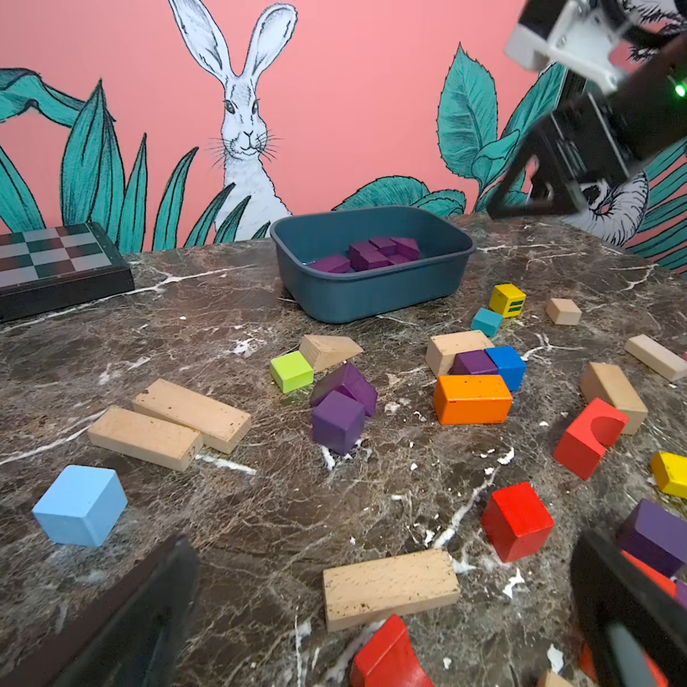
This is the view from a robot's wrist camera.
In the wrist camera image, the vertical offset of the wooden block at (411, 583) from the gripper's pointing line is 126 mm down.
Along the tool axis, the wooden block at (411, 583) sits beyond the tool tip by 71 mm.
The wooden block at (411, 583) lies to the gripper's right.
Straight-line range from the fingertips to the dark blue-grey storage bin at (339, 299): 330 mm.
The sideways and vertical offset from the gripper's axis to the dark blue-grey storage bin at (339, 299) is 44 mm left and 67 mm down.
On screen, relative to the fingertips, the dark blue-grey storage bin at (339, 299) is higher.
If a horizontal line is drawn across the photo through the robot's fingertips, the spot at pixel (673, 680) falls below it.
